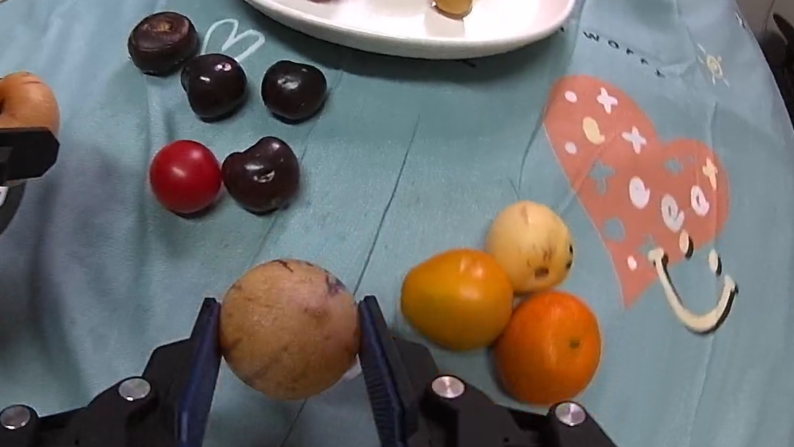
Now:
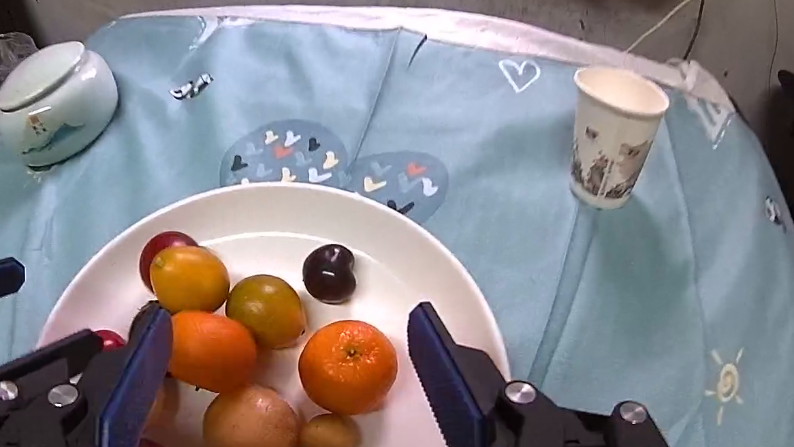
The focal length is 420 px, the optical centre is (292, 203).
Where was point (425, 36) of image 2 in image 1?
out of view
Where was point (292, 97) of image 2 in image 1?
out of view
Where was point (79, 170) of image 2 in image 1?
out of view
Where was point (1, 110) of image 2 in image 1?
out of view
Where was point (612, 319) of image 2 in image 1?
out of view
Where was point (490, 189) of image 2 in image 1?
out of view
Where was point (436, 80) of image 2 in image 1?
out of view
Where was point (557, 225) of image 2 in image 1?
out of view
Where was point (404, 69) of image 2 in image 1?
out of view
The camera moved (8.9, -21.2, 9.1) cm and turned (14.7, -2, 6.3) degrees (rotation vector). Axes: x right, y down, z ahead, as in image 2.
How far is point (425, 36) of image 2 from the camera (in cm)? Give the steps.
In image 1: out of view, so can't triangulate
Depth by eye: about 38.7 cm
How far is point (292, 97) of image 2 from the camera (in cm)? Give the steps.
In image 1: out of view, so can't triangulate
Depth by eye: about 36.6 cm
